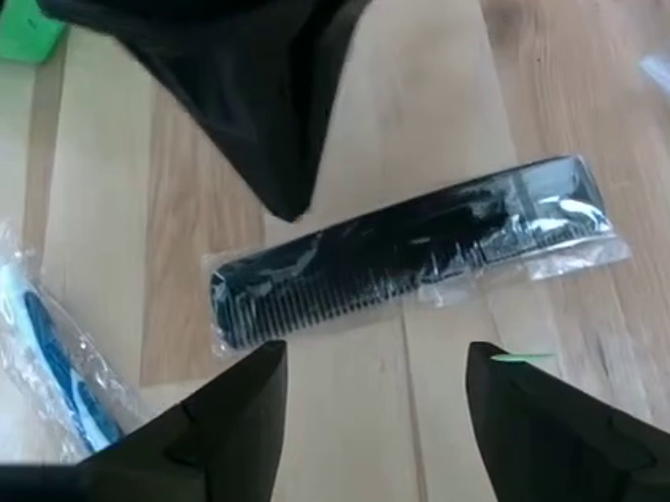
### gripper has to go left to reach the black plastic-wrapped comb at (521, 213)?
No.

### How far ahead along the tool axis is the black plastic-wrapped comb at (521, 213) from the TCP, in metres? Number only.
0.063

